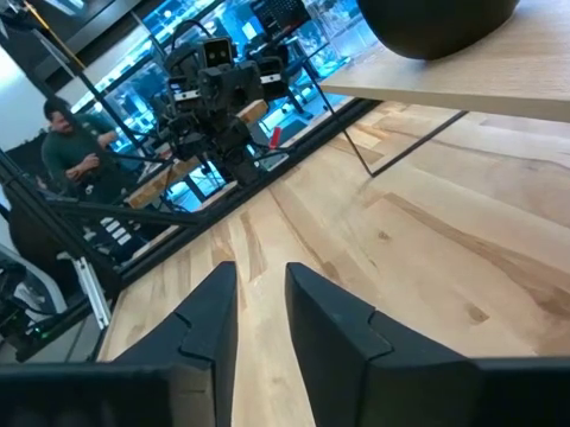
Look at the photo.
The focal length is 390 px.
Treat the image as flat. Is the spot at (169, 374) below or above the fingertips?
below
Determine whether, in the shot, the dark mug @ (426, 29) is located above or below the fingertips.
above
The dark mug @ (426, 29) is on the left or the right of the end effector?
right
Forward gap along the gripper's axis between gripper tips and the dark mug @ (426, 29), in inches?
7.4
